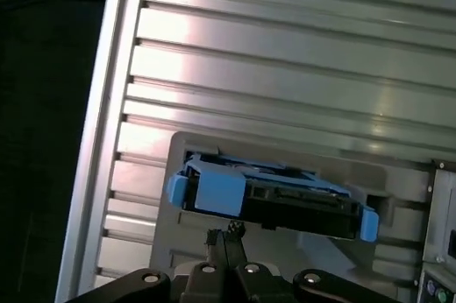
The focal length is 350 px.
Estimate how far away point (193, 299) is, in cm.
9.8
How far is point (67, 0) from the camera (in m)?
1.166
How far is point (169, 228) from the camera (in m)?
0.341
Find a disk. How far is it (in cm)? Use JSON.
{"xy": [272, 198], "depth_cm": 19.8}
